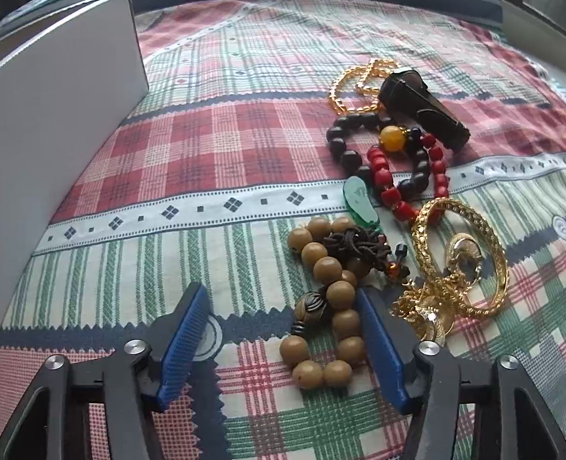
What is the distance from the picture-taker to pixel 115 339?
0.108 metres

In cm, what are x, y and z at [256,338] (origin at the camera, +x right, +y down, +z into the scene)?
(-1.1, 4.5, 11.4)

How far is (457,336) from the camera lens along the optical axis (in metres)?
0.113

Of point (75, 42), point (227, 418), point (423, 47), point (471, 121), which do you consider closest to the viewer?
point (227, 418)

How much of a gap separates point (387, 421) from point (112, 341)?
0.121 meters

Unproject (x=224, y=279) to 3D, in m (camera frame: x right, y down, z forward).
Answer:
(-0.026, 0.022, 0.128)

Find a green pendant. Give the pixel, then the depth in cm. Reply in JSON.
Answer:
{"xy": [359, 201], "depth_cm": 15.1}

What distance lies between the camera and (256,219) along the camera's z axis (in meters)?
0.146

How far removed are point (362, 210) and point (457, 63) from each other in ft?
1.010

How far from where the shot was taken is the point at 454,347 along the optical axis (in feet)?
0.362

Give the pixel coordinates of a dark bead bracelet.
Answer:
(344, 144)

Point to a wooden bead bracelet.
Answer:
(333, 295)

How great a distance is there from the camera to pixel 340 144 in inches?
6.56

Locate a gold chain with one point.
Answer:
[354,87]

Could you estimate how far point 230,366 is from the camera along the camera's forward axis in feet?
0.352

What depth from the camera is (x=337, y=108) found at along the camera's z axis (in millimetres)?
202

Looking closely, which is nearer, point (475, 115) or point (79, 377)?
point (79, 377)

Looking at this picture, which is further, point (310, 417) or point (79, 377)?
point (310, 417)

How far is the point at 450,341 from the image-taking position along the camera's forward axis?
0.369 feet

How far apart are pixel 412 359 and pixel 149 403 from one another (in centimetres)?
7.4

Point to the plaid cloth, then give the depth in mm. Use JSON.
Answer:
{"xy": [207, 149], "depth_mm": 173}

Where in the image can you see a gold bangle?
[463, 253]

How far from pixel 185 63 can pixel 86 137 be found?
0.475ft
